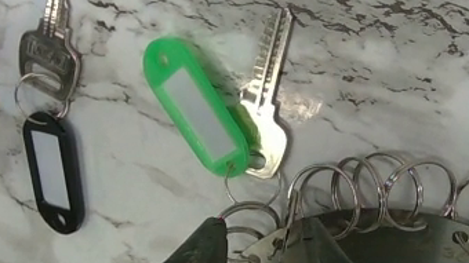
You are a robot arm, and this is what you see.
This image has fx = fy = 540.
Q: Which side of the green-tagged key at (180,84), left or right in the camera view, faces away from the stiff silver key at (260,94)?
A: left
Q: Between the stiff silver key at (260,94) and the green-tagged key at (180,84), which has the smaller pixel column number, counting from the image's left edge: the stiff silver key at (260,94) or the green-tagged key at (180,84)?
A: the green-tagged key
